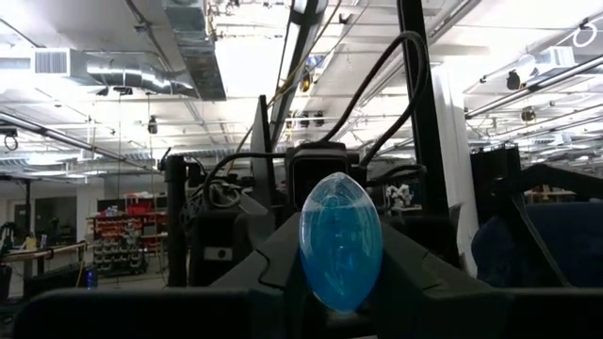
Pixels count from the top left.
> From where this photo was taken, how far away is the spot at pixel (x=183, y=73)?
364 centimeters
> From where this photo was taken, how far away is the spot at pixel (x=258, y=69)?
355 centimeters
> From where this photo was taken, how far away is the spot at pixel (x=82, y=153)?
491 centimeters
> From where this photo was taken, how far away is the spot at pixel (x=3, y=177)?
448 centimeters
> From where this photo was taken, how far away is the spot at pixel (x=382, y=113)?
489 centimeters
> From where this photo was taken, how far away is the spot at pixel (x=559, y=53)?
369 centimeters
> what depth is the spot at pixel (x=295, y=234) at
9 centimeters
> Between the spot at pixel (x=82, y=153) and the spot at pixel (x=258, y=69), how far is it?
348 centimeters
